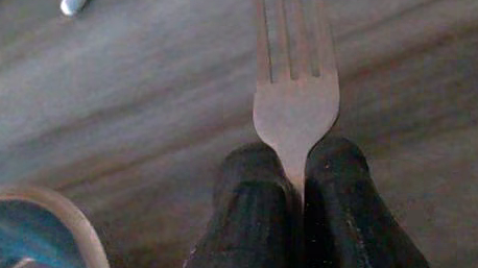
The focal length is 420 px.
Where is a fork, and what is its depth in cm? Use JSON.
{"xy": [294, 111], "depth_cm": 11.4}
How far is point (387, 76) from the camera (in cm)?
11.5
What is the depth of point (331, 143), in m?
0.102
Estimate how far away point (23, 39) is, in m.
0.246
